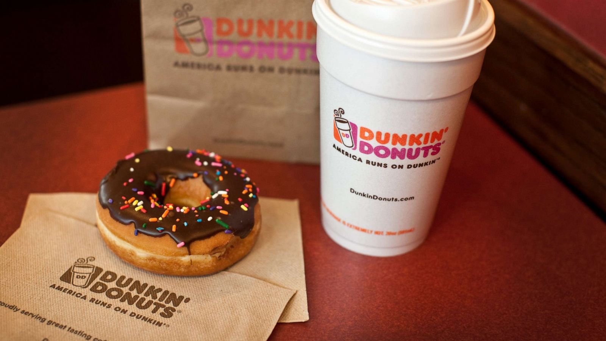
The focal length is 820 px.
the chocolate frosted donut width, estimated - 3.5 in.
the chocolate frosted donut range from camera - 17.8 in.
